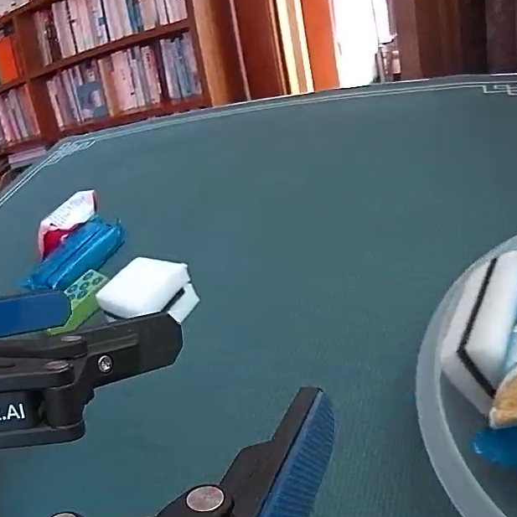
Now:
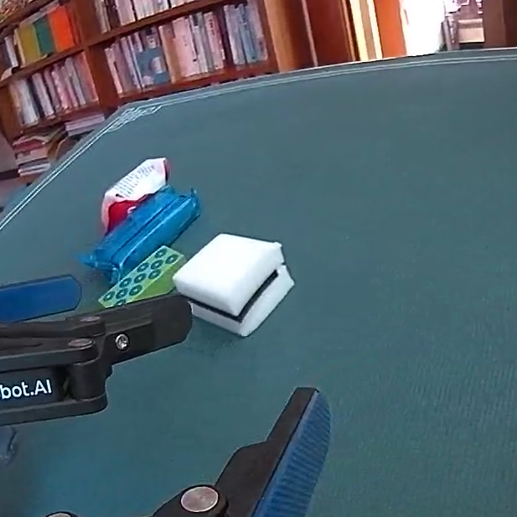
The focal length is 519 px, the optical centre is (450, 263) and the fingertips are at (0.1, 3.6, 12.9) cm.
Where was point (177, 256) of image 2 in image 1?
[102, 279]
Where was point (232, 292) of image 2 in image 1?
[144, 308]
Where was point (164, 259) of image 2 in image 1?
[91, 281]
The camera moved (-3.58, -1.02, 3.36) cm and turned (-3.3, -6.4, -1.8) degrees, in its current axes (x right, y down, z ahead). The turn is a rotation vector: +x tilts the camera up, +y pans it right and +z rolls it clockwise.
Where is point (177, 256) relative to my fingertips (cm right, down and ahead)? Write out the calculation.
Match in image 1: (102, 279)
Lens distortion: too large to triangulate
Depth by eye ≈ 29.3 cm
Right of the camera ≈ -17.1 cm
Down from the camera ≈ -0.4 cm
Offset = (right, down, depth) - fingertips = (-17.1, -0.4, 29.3) - (0.1, 3.6, 12.9) = (-17.2, -4.0, 16.4) cm
Would closing now pinch that exact spot? no
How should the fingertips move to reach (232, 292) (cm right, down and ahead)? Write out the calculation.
Match in image 1: (144, 308)
Lens distortion: too large to triangulate
Depth by eye ≈ 23.9 cm
Right of the camera ≈ -10.7 cm
Down from the camera ≈ 1.4 cm
Offset = (right, down, depth) - fingertips = (-10.7, 1.4, 23.9) - (0.1, 3.6, 12.9) = (-10.8, -2.2, 11.0) cm
Would closing now pinch that exact spot? no
